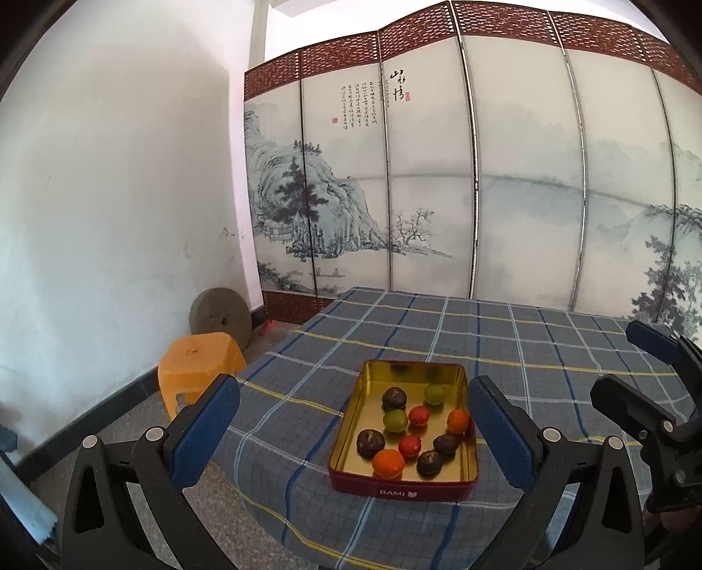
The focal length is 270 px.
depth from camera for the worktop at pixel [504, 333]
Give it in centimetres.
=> ~60.4 cm.
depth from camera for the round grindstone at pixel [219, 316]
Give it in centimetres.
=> ~159.4 cm.
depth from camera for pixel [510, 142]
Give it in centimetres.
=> ~81.3 cm.
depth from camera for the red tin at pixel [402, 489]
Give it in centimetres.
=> ~24.1 cm.
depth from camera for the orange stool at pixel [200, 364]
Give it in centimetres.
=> ~80.3 cm.
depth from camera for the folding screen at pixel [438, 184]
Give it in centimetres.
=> ~108.9 cm.
